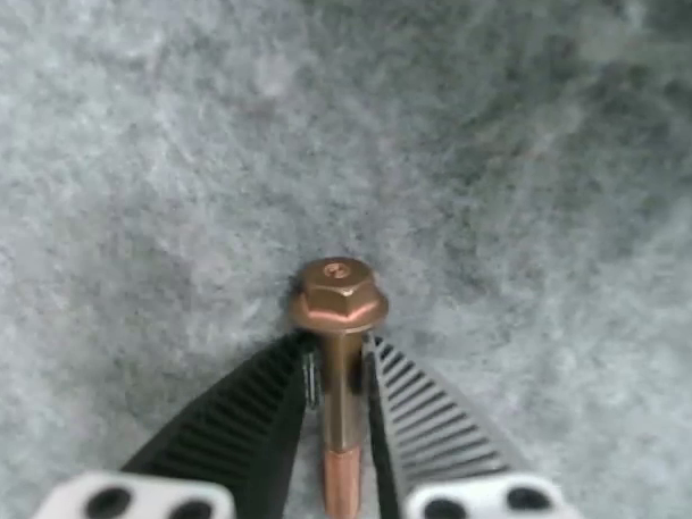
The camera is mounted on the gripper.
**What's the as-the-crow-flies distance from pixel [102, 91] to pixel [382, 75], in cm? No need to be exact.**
The distance of pixel [102, 91] from pixel [382, 75] is about 5 centimeters.

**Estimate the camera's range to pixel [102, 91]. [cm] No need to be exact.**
Relative to the camera, pixel [102, 91] sits at a depth of 10 centimeters.

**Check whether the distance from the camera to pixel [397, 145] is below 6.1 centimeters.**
no

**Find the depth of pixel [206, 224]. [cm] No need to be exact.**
Pixel [206, 224] has a depth from the camera of 11 centimeters.

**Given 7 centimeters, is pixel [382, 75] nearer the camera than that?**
no

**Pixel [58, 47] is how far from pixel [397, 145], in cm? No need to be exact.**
The real-world distance between pixel [397, 145] and pixel [58, 47] is approximately 7 centimeters.

